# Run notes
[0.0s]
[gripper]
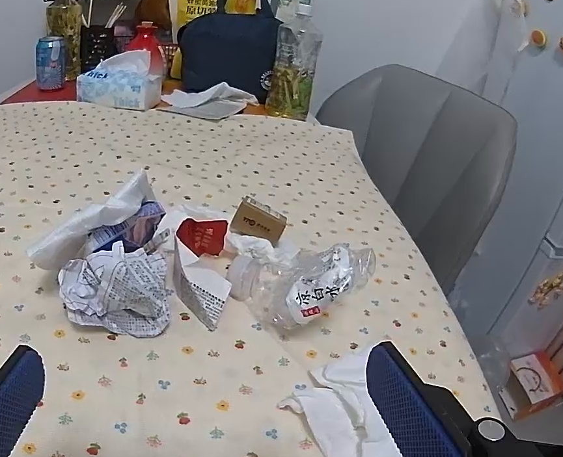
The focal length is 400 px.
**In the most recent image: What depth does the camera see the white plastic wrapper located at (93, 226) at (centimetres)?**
24.4 centimetres

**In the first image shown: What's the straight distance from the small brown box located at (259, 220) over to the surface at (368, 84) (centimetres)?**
66.8 centimetres

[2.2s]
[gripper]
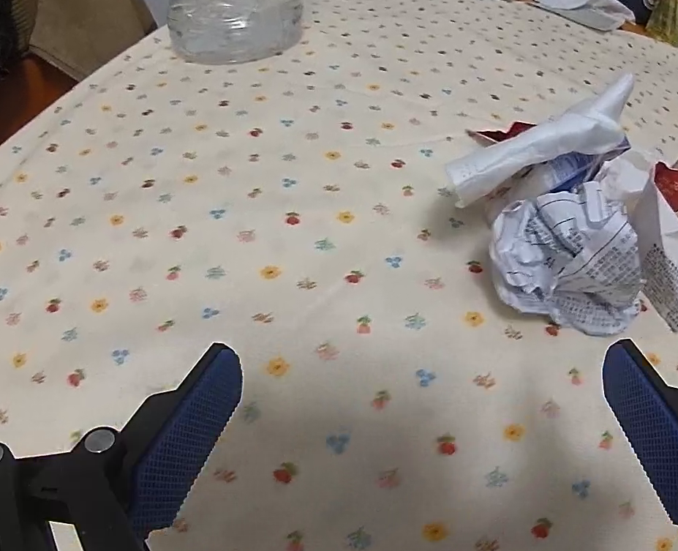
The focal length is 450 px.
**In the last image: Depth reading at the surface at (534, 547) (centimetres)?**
12.3 centimetres

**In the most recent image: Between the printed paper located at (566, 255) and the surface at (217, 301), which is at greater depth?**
the surface at (217, 301)

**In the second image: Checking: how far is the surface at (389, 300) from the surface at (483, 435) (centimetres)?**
6.8 centimetres

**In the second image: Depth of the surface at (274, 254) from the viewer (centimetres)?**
20.3 centimetres

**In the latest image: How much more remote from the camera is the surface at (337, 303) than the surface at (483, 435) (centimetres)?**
3.6 centimetres

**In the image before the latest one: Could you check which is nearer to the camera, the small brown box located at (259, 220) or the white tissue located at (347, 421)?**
the white tissue

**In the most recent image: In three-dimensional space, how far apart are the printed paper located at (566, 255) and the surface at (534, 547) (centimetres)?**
11.3 centimetres

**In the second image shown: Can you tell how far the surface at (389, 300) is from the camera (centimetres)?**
18.9 centimetres

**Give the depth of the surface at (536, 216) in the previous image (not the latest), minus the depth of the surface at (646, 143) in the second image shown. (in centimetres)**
76.4 centimetres

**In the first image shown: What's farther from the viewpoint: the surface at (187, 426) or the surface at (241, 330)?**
the surface at (241, 330)

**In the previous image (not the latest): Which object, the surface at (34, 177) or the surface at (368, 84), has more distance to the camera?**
the surface at (368, 84)

